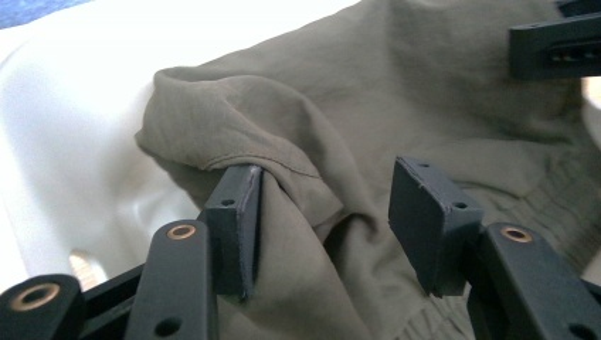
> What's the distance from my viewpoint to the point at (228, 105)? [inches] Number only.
4
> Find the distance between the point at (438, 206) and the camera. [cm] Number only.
7
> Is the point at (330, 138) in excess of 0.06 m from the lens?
yes
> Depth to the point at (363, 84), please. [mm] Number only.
180
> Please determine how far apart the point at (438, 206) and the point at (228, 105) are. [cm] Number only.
8
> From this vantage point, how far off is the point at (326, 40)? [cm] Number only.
17
